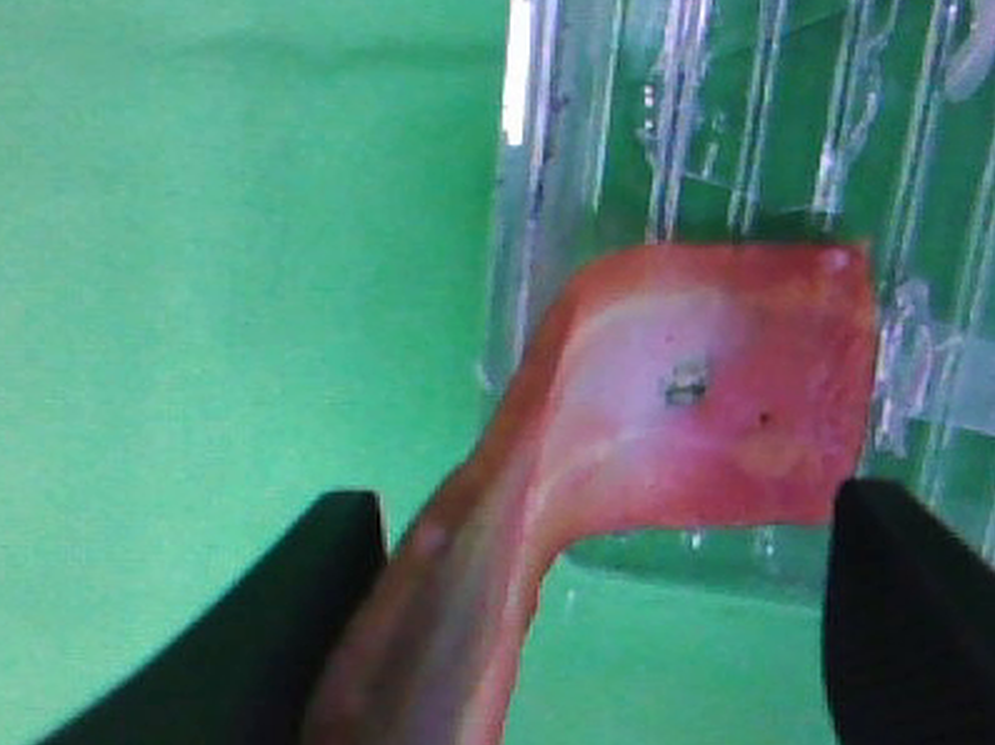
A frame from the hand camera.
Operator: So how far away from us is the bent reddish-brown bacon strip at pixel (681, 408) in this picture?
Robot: approx. 17.5 cm
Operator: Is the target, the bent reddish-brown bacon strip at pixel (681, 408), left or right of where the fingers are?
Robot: right
